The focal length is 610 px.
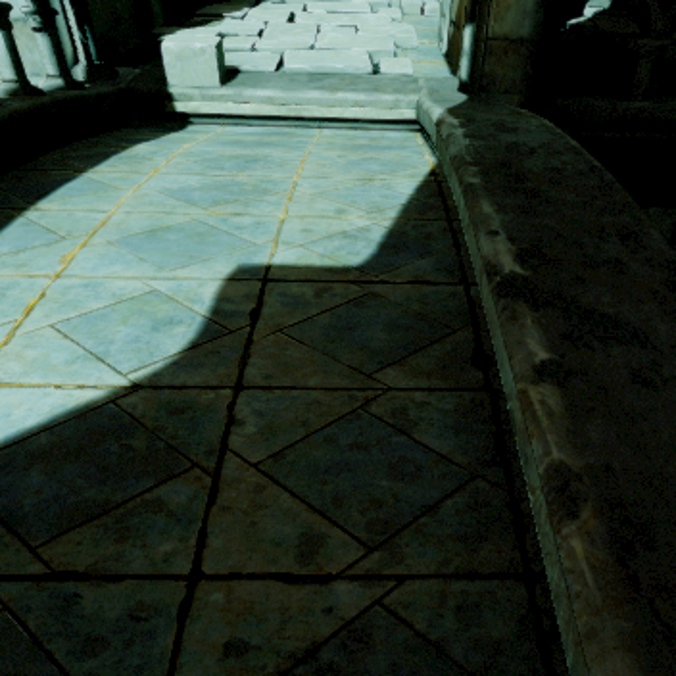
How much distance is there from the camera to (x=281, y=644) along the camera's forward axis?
145 cm

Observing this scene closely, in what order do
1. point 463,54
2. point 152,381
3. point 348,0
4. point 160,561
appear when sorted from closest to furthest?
point 160,561 < point 152,381 < point 463,54 < point 348,0

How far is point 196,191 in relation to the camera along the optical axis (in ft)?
12.9

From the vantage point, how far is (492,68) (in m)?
5.87

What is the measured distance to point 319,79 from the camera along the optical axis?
256 inches

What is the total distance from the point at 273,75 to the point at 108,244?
3996mm

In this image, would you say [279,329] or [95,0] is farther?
[95,0]

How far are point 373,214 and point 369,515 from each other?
2193 mm

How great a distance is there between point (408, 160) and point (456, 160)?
1.41 meters

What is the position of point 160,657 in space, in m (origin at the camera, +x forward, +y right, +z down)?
(1.44, -0.43, 0.78)

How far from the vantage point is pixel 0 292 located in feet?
9.23

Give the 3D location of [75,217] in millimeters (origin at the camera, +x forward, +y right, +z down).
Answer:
(3521, -1351, -590)

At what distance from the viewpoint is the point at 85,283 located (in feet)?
9.45

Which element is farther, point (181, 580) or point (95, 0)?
point (95, 0)

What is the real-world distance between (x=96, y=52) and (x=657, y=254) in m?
5.49

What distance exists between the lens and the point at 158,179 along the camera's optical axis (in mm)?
4157

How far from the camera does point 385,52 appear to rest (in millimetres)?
7231

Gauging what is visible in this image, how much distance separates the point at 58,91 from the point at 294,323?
392cm

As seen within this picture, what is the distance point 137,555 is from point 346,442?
2.34ft

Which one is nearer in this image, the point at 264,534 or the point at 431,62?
the point at 264,534

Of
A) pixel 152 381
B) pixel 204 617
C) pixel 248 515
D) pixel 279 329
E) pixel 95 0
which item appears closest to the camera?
pixel 204 617

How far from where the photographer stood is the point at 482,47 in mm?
5848

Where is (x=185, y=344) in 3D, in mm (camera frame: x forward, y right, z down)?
(2470, -578, 45)
